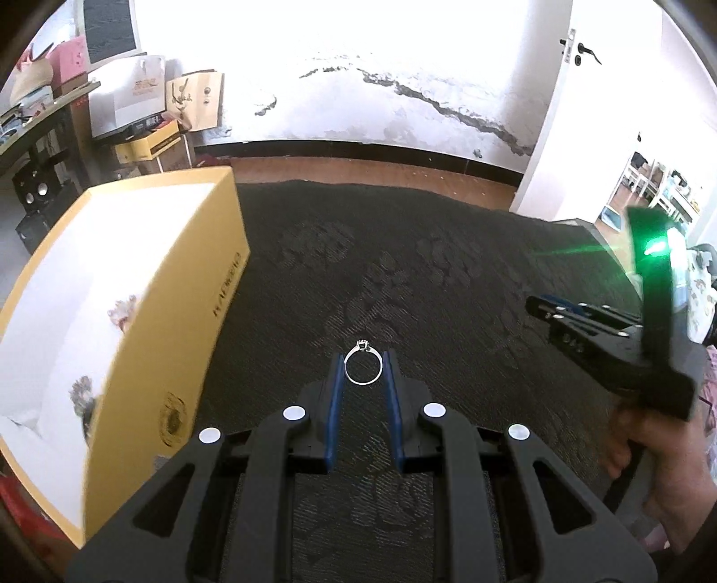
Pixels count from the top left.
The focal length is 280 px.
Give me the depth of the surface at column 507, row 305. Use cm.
about 28.1 cm

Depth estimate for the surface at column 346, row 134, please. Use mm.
about 1355 mm

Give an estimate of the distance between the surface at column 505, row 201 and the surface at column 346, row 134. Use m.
about 0.977 m

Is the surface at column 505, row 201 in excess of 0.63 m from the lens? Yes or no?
yes

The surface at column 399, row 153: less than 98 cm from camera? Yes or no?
no

